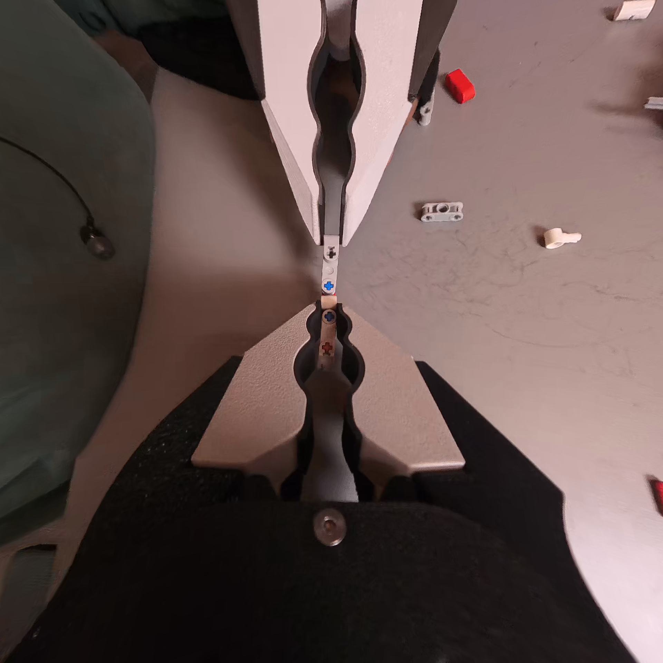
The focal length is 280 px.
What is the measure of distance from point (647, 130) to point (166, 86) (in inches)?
13.57

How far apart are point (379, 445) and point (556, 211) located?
17.5 centimetres

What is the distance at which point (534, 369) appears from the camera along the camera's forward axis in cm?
14.3

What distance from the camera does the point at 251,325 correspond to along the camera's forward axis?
6.92 inches

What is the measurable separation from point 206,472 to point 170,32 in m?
0.333

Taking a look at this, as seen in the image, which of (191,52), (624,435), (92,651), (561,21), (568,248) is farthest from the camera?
(191,52)

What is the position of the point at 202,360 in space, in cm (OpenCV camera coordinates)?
(-8.2, 1.8, 17.6)

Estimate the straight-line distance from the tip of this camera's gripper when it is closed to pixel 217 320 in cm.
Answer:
7.9

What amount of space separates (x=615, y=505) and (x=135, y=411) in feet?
0.848

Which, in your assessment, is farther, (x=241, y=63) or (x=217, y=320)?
(x=241, y=63)

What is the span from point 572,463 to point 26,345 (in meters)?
0.274

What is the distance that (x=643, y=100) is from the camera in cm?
16.2

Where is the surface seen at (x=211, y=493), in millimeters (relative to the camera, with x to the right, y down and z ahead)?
(-25, 34, 58)

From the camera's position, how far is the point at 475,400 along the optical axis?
0.473ft

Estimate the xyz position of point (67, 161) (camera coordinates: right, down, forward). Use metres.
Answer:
(-0.158, -0.102, 0.167)

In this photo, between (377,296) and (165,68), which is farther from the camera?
(165,68)

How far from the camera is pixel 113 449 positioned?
173 millimetres

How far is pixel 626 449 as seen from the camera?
129mm

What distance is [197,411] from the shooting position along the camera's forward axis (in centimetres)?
7.6

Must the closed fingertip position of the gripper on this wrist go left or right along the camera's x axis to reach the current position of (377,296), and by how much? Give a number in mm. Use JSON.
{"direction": "right", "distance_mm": 27}

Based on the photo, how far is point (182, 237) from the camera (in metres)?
0.200

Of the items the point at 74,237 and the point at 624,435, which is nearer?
the point at 624,435

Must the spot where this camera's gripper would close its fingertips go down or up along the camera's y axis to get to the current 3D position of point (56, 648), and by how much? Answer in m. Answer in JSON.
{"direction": "down", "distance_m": 0.059}

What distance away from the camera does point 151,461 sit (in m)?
0.063

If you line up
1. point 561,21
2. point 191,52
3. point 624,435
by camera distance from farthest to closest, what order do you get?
point 191,52 → point 561,21 → point 624,435

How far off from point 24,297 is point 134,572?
0.555 ft

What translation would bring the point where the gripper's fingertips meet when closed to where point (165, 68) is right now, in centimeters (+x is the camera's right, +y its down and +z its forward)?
(-14.5, -21.5, 9.0)
